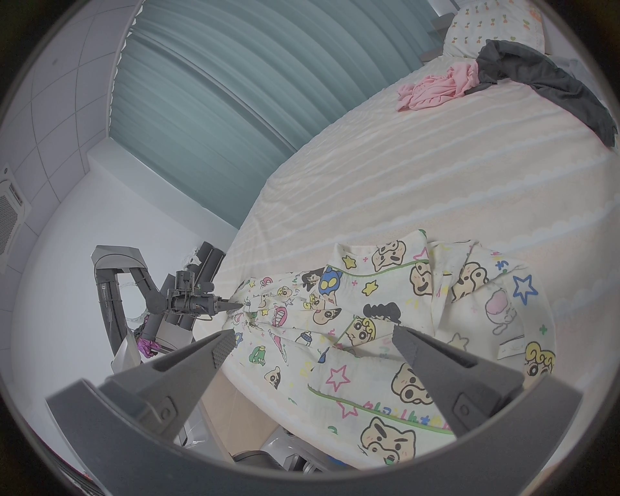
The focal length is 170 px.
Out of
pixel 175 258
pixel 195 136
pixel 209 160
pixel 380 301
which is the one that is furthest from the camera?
pixel 175 258

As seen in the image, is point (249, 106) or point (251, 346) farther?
point (249, 106)

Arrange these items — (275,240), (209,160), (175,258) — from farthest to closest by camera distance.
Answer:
(175,258), (209,160), (275,240)

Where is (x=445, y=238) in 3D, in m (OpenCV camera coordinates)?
(0.166, -0.012, 0.170)

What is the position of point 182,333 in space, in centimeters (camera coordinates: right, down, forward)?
(-161.9, 108.2, 166.7)

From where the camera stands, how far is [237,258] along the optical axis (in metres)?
0.770

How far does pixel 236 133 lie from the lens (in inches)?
53.18

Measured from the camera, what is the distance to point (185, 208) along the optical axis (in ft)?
6.661

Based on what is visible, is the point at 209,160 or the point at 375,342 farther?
the point at 209,160

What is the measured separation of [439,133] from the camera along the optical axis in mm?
252

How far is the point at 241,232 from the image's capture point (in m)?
1.042

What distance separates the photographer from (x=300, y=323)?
10.32 inches

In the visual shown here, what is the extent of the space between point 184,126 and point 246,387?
2230mm

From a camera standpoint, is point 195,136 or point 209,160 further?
point 209,160

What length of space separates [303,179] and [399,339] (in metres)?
0.709

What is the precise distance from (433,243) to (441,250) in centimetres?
2.9

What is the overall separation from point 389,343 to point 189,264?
8.182 ft

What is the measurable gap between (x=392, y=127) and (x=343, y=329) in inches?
21.48

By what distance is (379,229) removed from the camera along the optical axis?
25.6cm

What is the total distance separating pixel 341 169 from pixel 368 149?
0.101m

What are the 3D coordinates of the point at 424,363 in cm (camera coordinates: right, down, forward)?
(5.3, 5.3, 5.8)

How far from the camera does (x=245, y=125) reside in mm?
1279

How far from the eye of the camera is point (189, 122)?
123.9cm
